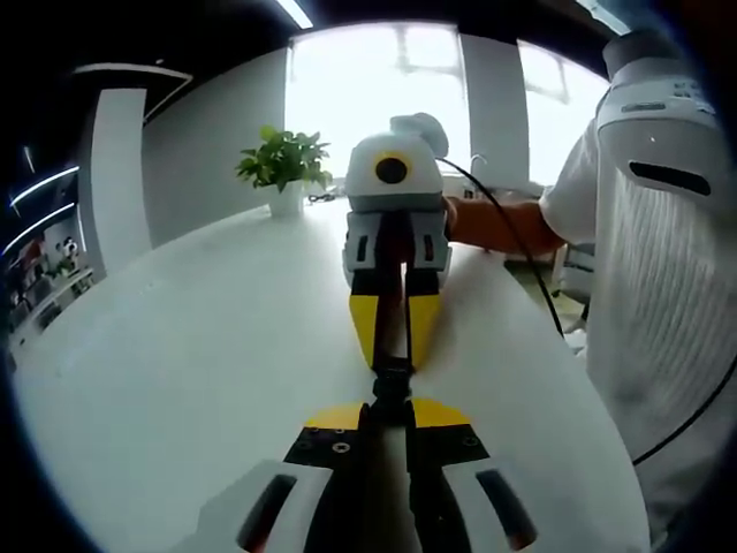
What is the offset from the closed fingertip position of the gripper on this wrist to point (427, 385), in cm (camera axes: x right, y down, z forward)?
(3.2, 0.8, 1.7)

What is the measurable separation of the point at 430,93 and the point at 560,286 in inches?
76.30

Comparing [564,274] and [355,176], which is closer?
[355,176]

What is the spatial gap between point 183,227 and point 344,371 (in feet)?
10.209

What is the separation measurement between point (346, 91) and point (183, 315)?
2385mm

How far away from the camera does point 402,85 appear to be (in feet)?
5.403

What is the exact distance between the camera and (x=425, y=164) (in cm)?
14.9

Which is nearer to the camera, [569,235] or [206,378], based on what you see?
[206,378]

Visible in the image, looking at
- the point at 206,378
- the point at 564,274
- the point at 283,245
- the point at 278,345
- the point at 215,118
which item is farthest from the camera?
the point at 215,118

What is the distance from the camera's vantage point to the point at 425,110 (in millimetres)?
1747

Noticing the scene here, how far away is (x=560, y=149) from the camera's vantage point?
5.215 feet

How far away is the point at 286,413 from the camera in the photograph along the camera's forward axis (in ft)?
0.405

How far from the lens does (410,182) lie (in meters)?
0.156

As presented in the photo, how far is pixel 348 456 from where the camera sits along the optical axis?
6.6 cm

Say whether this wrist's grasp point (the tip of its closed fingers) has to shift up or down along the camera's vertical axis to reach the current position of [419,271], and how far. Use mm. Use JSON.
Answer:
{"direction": "up", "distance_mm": 64}

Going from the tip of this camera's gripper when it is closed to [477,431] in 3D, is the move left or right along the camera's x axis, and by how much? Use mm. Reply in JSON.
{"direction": "right", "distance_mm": 55}

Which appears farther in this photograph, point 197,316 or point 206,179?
point 206,179

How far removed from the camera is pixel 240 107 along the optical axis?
160.1 centimetres

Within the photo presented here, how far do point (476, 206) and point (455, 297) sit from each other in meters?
0.141

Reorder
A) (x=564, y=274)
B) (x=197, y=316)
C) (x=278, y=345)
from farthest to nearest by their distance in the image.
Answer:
1. (x=564, y=274)
2. (x=197, y=316)
3. (x=278, y=345)

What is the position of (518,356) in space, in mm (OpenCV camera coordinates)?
(102, 49, 154)

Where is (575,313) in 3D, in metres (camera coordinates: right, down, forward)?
(1.353, 0.164, 1.288)

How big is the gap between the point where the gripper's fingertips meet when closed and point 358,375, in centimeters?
3.1

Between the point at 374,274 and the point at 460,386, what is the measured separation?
9.8cm

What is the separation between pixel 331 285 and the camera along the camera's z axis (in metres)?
0.275

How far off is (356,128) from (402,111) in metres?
0.454

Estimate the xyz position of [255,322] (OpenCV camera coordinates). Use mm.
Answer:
(-119, 30, 211)
